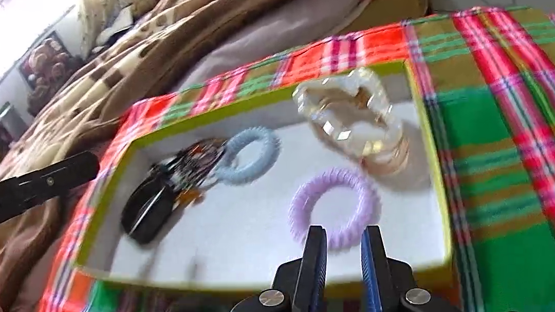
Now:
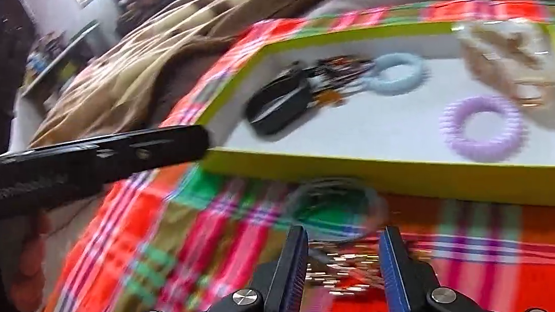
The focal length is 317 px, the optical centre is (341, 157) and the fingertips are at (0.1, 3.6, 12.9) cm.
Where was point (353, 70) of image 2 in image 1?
[208, 158]
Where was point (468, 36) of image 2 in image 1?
[305, 107]
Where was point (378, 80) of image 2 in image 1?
[230, 169]
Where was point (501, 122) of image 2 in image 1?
[352, 200]
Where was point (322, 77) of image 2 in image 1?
[181, 174]
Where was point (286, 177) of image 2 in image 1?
[159, 294]
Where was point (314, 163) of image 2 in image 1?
[169, 287]
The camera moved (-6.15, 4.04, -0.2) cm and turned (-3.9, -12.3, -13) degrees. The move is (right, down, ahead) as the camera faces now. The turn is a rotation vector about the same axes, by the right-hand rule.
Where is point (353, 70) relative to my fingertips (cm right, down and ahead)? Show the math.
Match in image 1: (208, 158)
Lens distortion: too large to triangulate
Depth ~ 26.5 cm
Right of the camera ~ 1.0 cm
Down from the camera ~ -7.5 cm
Offset = (right, down, depth) - fingertips = (1.0, -7.5, 26.5) - (0.1, 3.6, 12.9) = (0.9, -11.1, 13.6) cm
Is that point where the fingertips would close? no
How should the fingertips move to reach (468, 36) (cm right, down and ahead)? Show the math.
Match in image 1: (305, 107)
Lens distortion: too large to triangulate
Depth ~ 19.9 cm
Right of the camera ~ 9.0 cm
Down from the camera ~ -8.5 cm
Offset = (right, down, depth) - fingertips = (9.0, -8.5, 19.9) - (0.1, 3.6, 12.9) = (8.9, -12.1, 7.0) cm
Is that point where the fingertips would close? no
